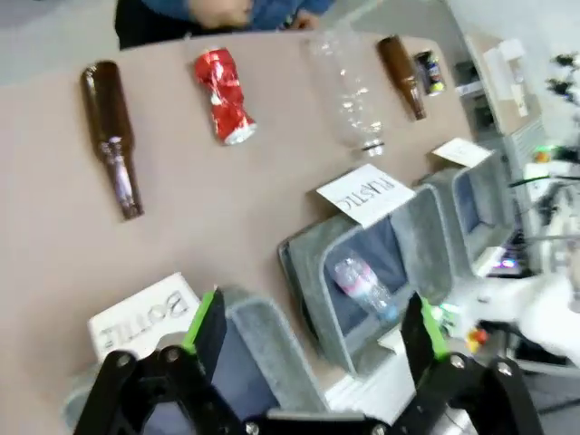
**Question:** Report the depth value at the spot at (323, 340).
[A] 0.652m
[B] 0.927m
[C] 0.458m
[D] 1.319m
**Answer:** C

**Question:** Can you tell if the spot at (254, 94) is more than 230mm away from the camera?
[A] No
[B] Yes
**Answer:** B

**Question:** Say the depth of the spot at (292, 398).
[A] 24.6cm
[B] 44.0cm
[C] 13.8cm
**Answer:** B

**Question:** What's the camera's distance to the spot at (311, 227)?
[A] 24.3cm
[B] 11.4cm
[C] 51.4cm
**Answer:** C

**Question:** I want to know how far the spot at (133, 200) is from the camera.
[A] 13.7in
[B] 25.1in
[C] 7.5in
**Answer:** A

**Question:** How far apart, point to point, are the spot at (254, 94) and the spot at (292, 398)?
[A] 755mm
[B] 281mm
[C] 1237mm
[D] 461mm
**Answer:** D

